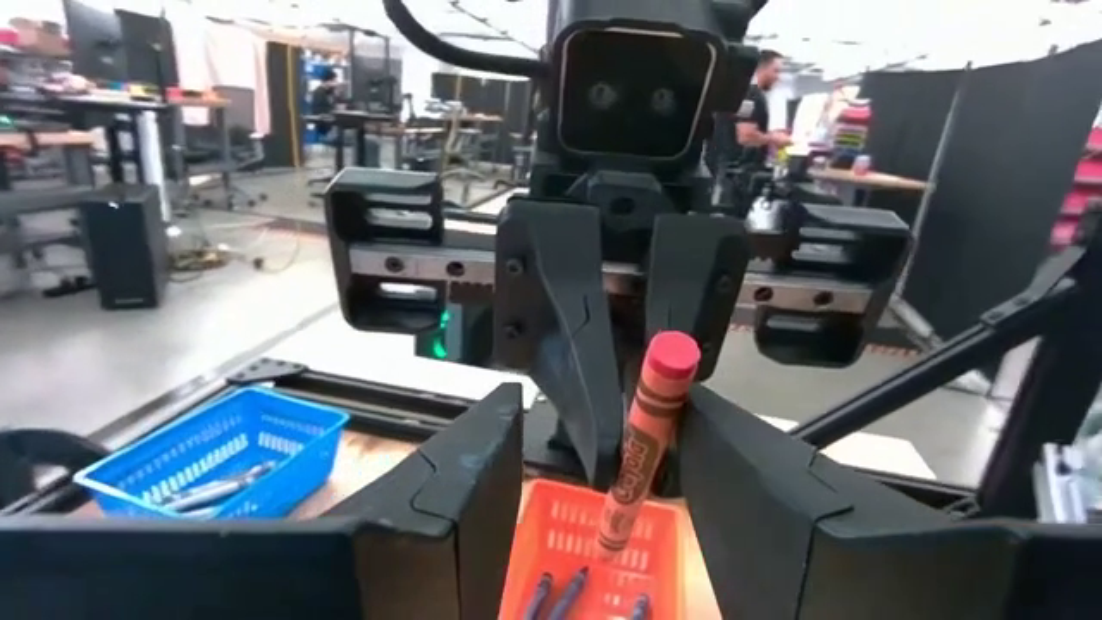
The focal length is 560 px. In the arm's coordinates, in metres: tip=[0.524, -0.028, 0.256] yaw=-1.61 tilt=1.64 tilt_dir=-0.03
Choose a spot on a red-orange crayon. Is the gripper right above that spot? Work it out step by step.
Red-orange crayon: pixel (641, 452)
Spot straight below the gripper: (599, 460)
Gap right in the picture ~ 0.007 m
Gap up in the picture ~ -0.003 m
Picture right, in the arm's axes = (cos(yaw), sin(yaw)) = (cos(-1.61), sin(-1.61)) = (-0.039, -0.999)
Picture up, in the arm's axes = (-sin(yaw), cos(yaw)) = (0.999, -0.039)
Move = gap right * picture right + gap up * picture up = 0.007 * (-0.039, -0.999) + (-0.003) * (0.999, -0.039) = (-0.003, -0.007) m
Goal = tip + move = (0.524, -0.028) + (-0.003, -0.007) = (0.521, -0.035) m
Length of the move = sqrt((-0.003)**2 + (-0.007)**2) = 0.008 m
Lined up (within 0.02 m)? 0.008 < 0.02, so yes
